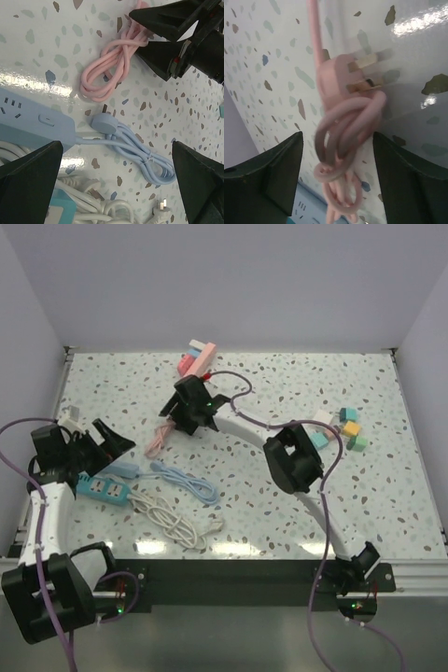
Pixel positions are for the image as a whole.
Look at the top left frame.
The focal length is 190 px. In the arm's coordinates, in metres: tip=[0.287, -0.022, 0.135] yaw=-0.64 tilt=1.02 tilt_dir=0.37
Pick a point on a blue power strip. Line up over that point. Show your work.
Blue power strip: at (12, 113)
Going straight down, the gripper lands at: (68, 131)
Gap right in the picture ~ -0.056 m
Gap up in the picture ~ 0.021 m
Picture right, in the arm's axes = (cos(yaw), sin(yaw)) = (cos(-0.64), sin(-0.64)) = (0.802, -0.597)
Picture up, in the arm's axes = (-sin(yaw), cos(yaw)) = (0.597, 0.802)
Move = gap right * picture right + gap up * picture up = -0.056 * (0.802, -0.597) + 0.021 * (0.597, 0.802) = (-0.032, 0.050) m
Goal = tip + move = (0.287, -0.022) + (-0.032, 0.050) = (0.255, 0.028) m
Distance to move = sqrt((-0.032)**2 + 0.050**2) = 0.059 m
Lined up before moving (within 0.02 m)? 0.059 >= 0.02, so no
